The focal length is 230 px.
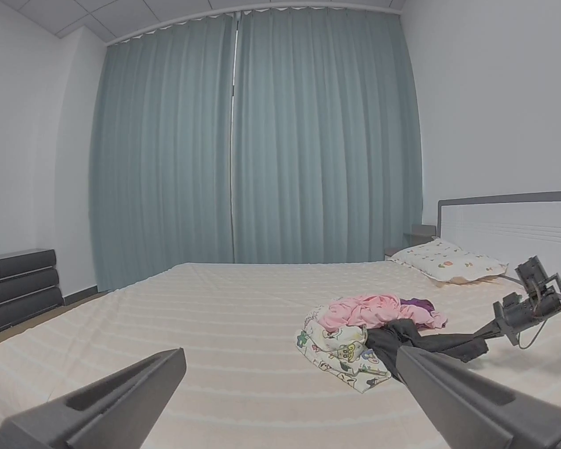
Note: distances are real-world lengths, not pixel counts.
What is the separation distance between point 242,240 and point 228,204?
1.115 feet

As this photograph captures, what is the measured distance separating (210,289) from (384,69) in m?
2.35

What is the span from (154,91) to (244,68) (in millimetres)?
933

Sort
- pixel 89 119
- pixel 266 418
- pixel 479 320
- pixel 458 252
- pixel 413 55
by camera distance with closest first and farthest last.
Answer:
pixel 266 418 → pixel 479 320 → pixel 458 252 → pixel 413 55 → pixel 89 119

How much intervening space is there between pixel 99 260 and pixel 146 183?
1.03 metres

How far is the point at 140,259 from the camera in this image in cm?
207.9

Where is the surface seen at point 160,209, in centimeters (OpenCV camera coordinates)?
(-112.8, -15.2, 203.4)

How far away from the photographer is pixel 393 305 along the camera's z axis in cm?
61.9

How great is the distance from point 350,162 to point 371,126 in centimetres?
39.1

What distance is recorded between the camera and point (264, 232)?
6.445ft

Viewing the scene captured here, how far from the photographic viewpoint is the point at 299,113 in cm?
190.1

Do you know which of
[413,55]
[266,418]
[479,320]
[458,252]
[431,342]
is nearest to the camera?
[266,418]

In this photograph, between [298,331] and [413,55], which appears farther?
[413,55]

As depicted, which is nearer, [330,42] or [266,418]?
[266,418]

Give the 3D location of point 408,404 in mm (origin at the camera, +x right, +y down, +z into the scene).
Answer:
(234, 325, 311)

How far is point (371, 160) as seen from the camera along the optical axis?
6.183ft

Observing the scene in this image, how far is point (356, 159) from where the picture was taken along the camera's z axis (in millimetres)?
1887

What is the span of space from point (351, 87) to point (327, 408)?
225.9cm

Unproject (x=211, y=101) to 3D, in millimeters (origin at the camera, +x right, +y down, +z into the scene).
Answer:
(-638, -1131, 1946)

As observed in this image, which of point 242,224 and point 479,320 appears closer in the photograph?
point 479,320

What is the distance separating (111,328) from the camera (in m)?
0.60

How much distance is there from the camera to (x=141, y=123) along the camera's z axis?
2.01 m

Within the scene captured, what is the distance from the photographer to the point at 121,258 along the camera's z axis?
2097 millimetres
